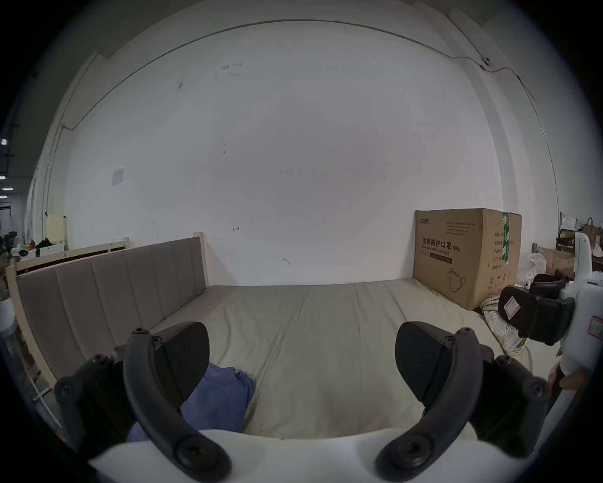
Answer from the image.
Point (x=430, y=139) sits 102 centimetres from the camera.
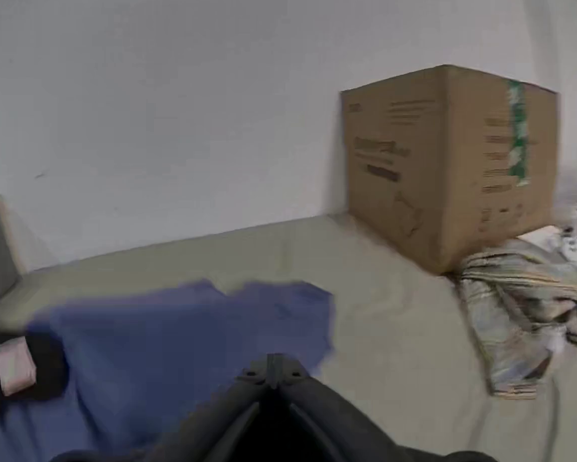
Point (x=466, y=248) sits 63 centimetres from the camera.
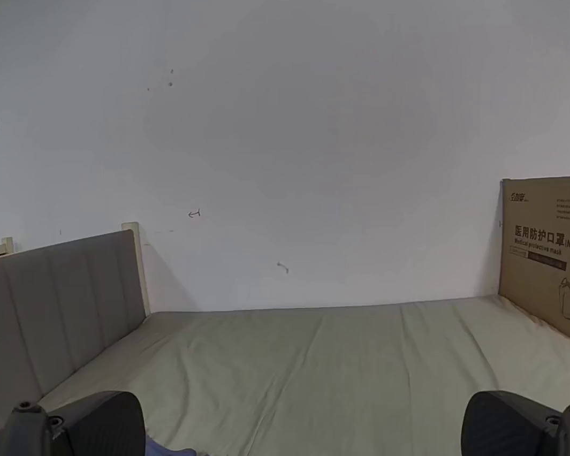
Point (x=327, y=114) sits 109 centimetres from the camera.
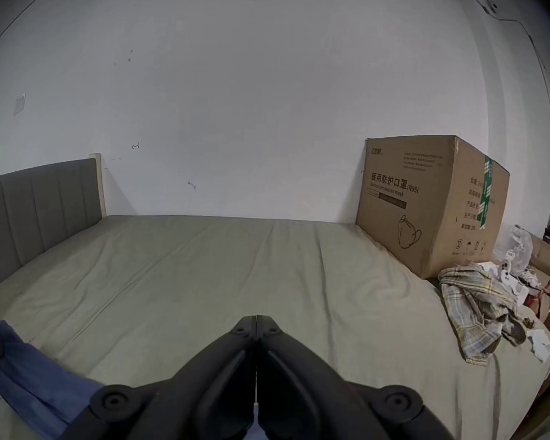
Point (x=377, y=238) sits 91 centimetres from the camera.
